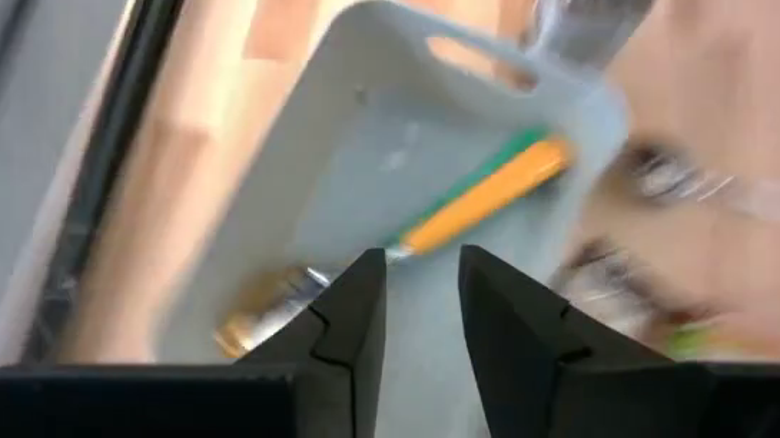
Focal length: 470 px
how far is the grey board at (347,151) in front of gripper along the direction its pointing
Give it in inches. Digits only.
6.7
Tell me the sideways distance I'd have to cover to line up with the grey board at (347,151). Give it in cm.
3.1 to the left
